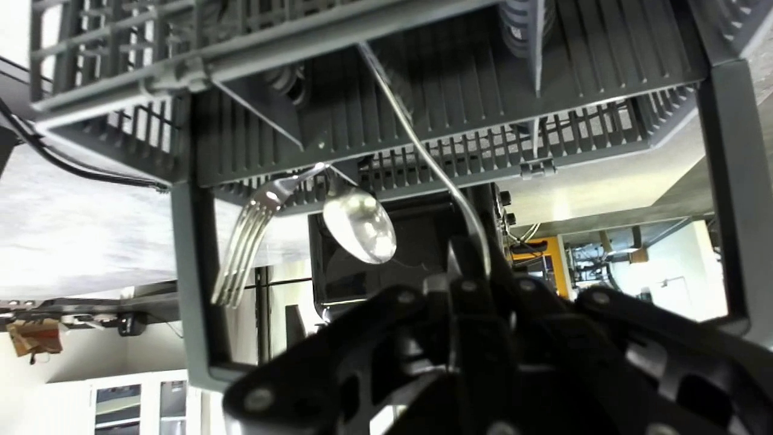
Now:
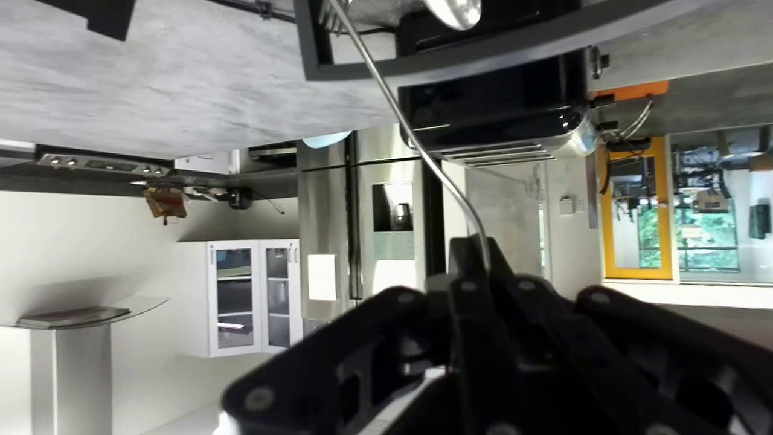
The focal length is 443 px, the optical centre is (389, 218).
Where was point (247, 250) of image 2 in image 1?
[137, 386]
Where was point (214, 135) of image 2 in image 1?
[98, 278]
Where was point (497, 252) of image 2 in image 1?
on the gripper
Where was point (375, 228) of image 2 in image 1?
hidden
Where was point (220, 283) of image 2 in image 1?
[98, 430]
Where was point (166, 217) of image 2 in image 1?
[35, 355]
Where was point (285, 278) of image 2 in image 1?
[182, 416]
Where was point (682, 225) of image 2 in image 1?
hidden
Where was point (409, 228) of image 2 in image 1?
hidden
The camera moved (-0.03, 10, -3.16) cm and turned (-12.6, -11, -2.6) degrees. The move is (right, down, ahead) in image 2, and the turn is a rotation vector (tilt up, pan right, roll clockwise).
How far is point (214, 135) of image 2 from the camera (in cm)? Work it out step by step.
Same point in image 1: (98, 278)
Lens distortion: small
Corrected for the turn = (98, 278) rotated by (12.6, 11, 2.6) degrees = (208, 169)
Shift in y = 169 − 135 = 34 px
Pixels from centre = 169 − 218 = -49 px
Depth = (focal length × move down − pixels from centre × move ahead) ÷ shift = (443 × 10 − (-49) × (-3.16)) ÷ 34 = (4430 − 154.84) ÷ 34 = 4275.16 ÷ 34 = 125.7 cm
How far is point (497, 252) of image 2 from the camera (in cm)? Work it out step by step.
Same point in image 1: it moves with the camera, so can't triangulate
Depth ≈ 15.4 cm
